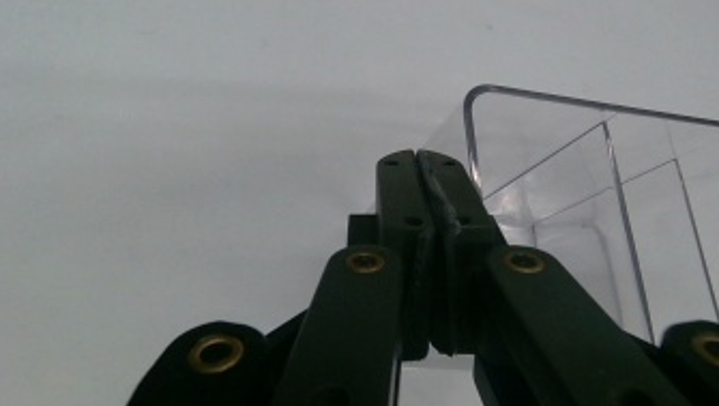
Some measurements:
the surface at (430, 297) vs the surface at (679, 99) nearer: The surface at (430, 297)
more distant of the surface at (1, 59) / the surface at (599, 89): The surface at (599, 89)
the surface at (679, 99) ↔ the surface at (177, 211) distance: 29 centimeters
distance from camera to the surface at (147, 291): 17 centimeters
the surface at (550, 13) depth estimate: 26 centimeters
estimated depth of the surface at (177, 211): 18 centimeters
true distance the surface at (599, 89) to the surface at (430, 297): 22 centimeters
